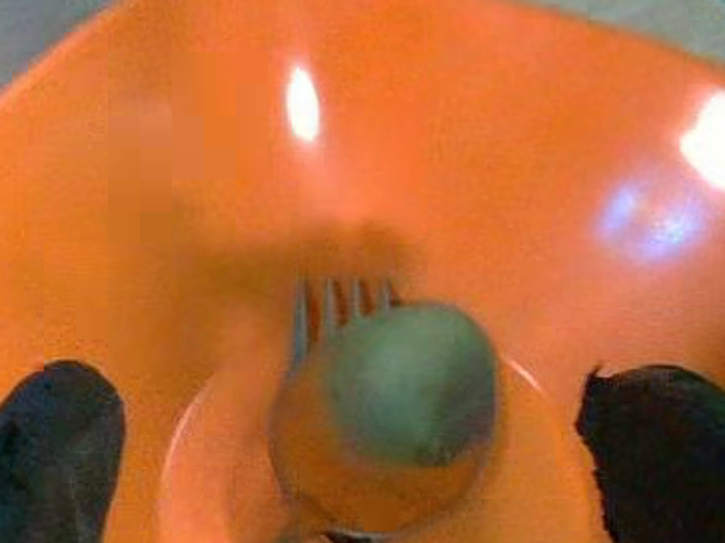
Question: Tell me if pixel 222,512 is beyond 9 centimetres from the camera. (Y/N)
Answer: Y

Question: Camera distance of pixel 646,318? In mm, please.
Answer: ~169 millimetres

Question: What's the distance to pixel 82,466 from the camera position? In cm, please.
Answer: ~8.3 centimetres

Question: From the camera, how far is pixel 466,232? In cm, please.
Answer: ~17.8 centimetres

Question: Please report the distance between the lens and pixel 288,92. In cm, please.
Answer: ~17.0 centimetres

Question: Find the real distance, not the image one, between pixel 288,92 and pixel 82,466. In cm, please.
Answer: ~10.5 centimetres

